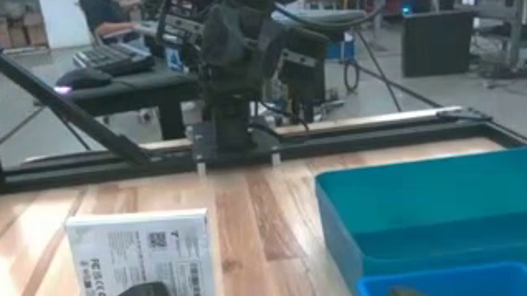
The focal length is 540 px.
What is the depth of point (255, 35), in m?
0.589
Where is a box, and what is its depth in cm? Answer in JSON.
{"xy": [149, 245], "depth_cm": 44.0}
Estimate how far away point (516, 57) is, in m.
4.003
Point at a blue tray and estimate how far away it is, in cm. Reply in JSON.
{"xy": [499, 291], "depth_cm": 36.0}
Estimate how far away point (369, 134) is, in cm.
81.2
